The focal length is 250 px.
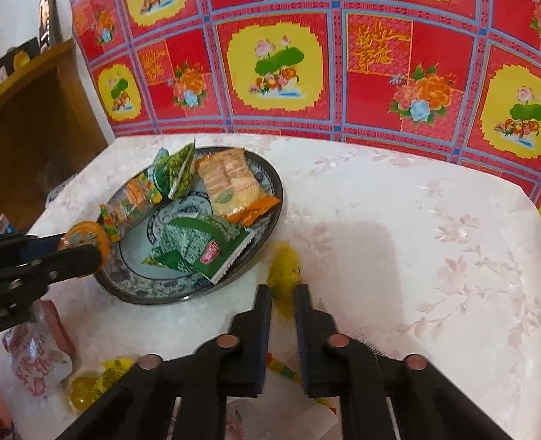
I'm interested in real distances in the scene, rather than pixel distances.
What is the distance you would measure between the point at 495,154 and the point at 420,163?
0.376ft

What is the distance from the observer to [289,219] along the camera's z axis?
0.197m

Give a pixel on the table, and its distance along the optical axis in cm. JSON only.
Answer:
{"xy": [428, 238], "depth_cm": 16.1}

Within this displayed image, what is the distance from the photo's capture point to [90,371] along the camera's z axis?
0.407ft

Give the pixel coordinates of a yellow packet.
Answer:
(284,269)

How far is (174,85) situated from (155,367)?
0.358 metres

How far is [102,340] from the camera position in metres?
0.142

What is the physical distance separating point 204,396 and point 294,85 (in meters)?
0.288

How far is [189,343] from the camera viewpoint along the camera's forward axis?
13.8 centimetres

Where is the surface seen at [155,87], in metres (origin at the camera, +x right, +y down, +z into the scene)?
(-0.178, -0.202, 0.321)

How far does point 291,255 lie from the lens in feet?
0.511

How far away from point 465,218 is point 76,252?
28.6 cm

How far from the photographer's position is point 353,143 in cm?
26.1

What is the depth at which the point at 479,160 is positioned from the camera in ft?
0.717

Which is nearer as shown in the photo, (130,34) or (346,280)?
(346,280)

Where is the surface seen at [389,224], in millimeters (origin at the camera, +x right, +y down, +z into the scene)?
(90, 3, 177)

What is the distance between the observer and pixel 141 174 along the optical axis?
220 mm

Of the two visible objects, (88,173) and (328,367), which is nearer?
(328,367)

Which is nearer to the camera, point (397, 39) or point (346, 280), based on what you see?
point (346, 280)
